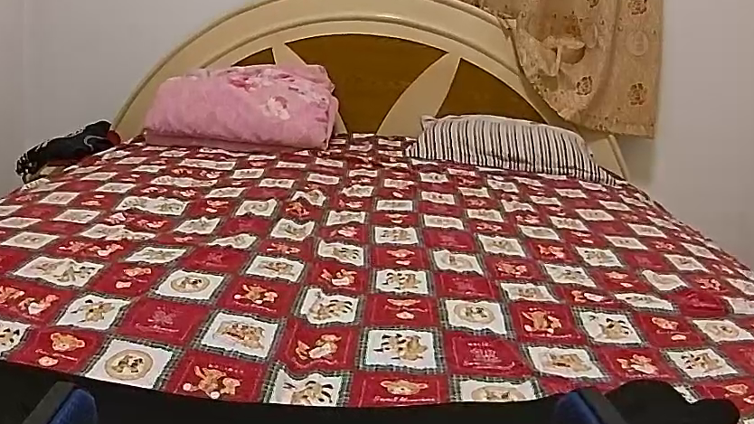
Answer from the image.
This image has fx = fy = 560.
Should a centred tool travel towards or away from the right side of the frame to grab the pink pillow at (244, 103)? Away from
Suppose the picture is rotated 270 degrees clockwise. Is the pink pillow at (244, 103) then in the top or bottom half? Bottom
